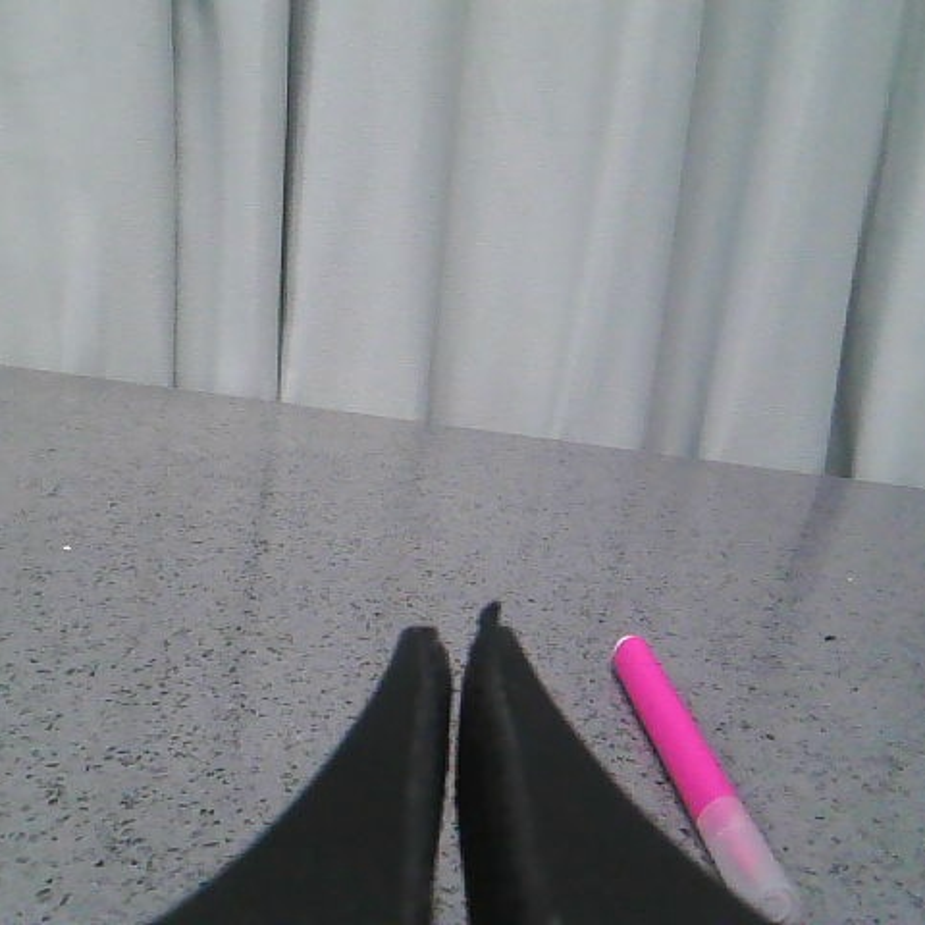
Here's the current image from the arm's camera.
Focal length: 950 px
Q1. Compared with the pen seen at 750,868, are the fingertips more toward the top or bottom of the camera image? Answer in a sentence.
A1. The fingertips are nearer the top of the camera image than the pen seen at 750,868.

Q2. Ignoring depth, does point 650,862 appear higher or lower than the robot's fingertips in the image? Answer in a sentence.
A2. Point 650,862 is lower in the image.

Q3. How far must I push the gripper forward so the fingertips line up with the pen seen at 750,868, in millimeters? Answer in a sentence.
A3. Looking down the gripper's axis, the fingertips are behind the pen seen at 750,868 by 102mm.

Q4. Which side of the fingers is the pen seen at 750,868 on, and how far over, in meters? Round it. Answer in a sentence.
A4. The side-to-side move that centers the gripper on the pen seen at 750,868 is 0.08m to the right.

